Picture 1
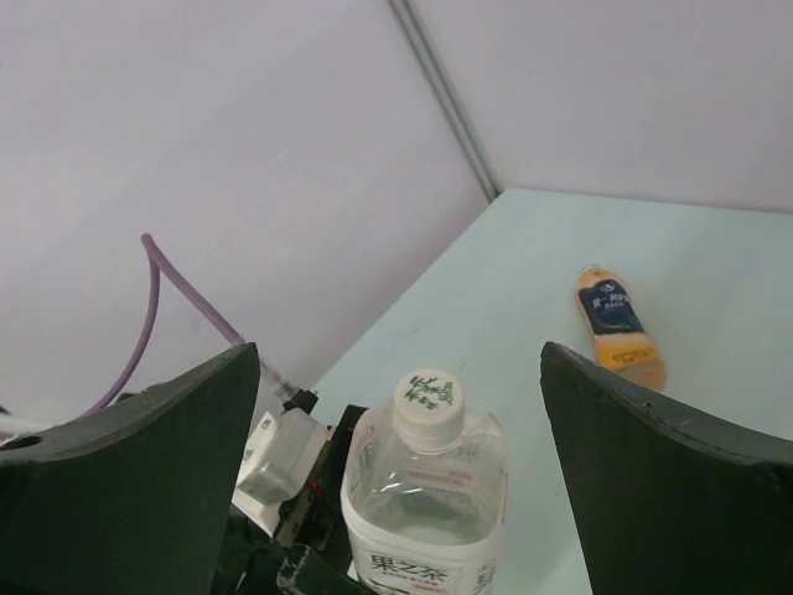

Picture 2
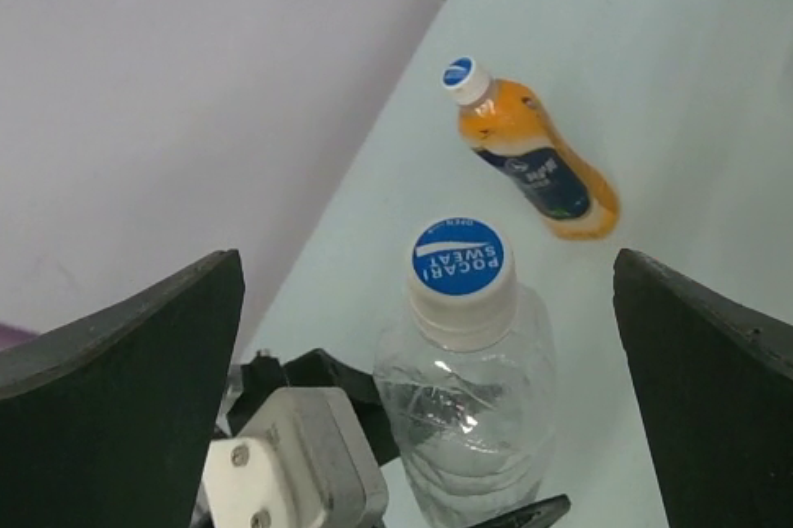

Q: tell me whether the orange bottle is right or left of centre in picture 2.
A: right
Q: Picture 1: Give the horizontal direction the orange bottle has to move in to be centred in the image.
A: left
